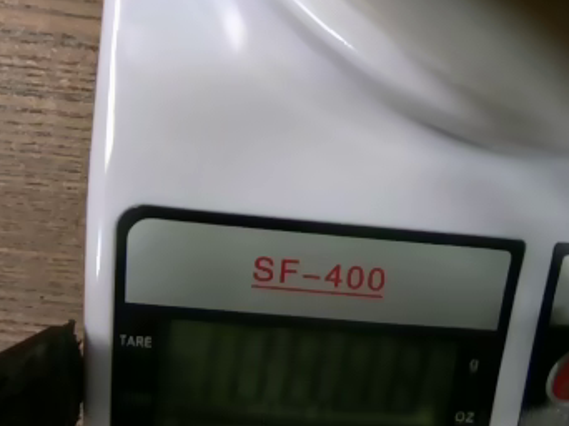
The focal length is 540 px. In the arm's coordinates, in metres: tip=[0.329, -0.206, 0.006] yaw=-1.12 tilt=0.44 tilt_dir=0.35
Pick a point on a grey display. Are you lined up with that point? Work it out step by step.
Grey display: pixel (295, 370)
Spot straight below the gripper: (339, 362)
Gap right in the image ≈ -0.008 m
Gap up in the image ≈ -0.001 m
Image right, in the arm's axes = (cos(yaw), sin(yaw)) = (cos(-1.12), sin(-1.12)) = (0.436, -0.900)
Image up, in the arm's axes = (-sin(yaw), cos(yaw)) = (0.900, 0.436)
Move = gap right × image right + gap up × image up = -0.008 × (0.436, -0.900) + (-0.001) × (0.900, 0.436) = (-0.004, 0.007) m
New position = tip + move = (0.329, -0.206) + (-0.004, 0.007) = (0.325, -0.199) m
Length of the move = √((-0.004)² + 0.007²) = 0.008 m
Lined up (within 0.02 m)? 0.008 < 0.02, so yes
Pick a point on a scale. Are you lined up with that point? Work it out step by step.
Scale: pixel (310, 118)
Spot straight below the gripper: (339, 362)
Gap right in the image ≈ -0.005 m
Gap up in the image ≈ 0.042 m
Image right, in the arm's axes = (cos(yaw), sin(yaw)) = (cos(-1.12), sin(-1.12)) = (0.436, -0.900)
Image up, in the arm's axes = (-sin(yaw), cos(yaw)) = (0.900, 0.436)
Move = gap right × image right + gap up × image up = -0.005 × (0.436, -0.900) + 0.042 × (0.900, 0.436) = (0.036, 0.023) m
New position = tip + move = (0.329, -0.206) + (0.036, 0.023) = (0.365, -0.183) m
Length of the move = √(0.036² + 0.023²) = 0.043 m
Lined up (within 0.02 m)? 0.043 ≥ 0.02, so no
